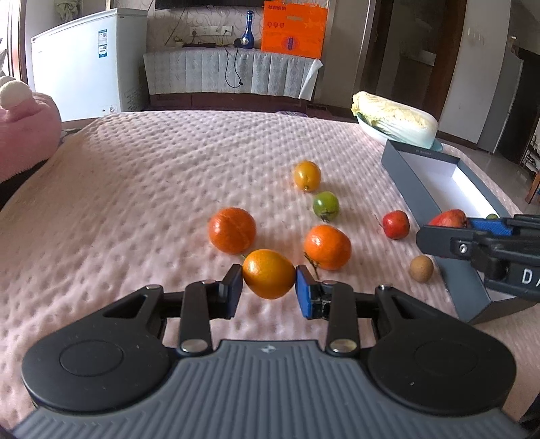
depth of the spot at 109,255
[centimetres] 18.9 cm
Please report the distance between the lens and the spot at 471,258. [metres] 0.103 m
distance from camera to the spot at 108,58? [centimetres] 113.3 cm
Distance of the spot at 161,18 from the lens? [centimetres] 146.7 cm
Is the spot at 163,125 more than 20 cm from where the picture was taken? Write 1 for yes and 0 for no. 1
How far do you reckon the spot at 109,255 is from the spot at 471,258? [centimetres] 26.7 cm
